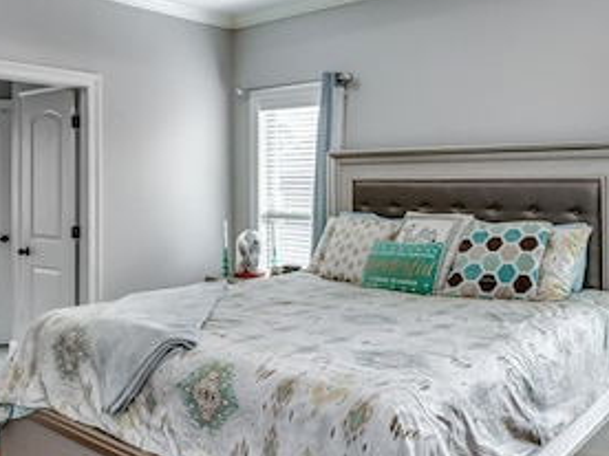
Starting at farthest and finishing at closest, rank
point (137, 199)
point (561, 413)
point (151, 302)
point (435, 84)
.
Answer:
point (137, 199), point (435, 84), point (151, 302), point (561, 413)

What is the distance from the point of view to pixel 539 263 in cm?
289

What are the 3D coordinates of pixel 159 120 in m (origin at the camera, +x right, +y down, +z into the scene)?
(-0.98, -0.76, 4.67)

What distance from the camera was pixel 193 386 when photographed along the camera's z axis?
197 centimetres

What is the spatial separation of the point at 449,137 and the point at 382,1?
102 centimetres

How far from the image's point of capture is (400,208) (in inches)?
153

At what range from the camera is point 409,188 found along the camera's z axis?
383cm

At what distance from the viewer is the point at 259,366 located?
1873 millimetres

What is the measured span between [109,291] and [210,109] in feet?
4.98

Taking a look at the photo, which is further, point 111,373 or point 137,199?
point 137,199

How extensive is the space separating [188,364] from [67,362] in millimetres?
645

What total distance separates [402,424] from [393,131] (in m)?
2.79

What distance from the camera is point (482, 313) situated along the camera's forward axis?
2562mm

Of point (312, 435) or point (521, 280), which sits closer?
point (312, 435)

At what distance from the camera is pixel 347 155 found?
13.8 feet

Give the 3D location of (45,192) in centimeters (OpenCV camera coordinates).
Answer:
(-178, -26, 478)

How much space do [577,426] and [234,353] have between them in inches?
51.5

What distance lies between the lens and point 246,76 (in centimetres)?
502

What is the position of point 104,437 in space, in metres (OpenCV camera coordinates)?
(-0.63, 0.67, 2.23)

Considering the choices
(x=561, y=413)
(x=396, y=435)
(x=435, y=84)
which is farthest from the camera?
(x=435, y=84)

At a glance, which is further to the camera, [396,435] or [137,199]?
[137,199]

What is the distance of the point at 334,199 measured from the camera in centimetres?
432

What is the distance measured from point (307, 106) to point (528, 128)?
5.67 ft
